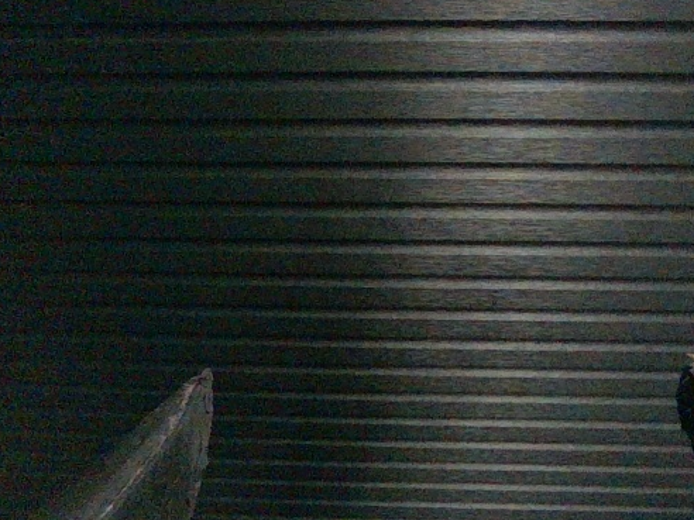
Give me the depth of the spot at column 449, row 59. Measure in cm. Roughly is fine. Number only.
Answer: 26
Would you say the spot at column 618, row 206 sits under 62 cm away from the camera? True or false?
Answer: true
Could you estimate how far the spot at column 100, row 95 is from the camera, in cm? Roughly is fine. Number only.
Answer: 29
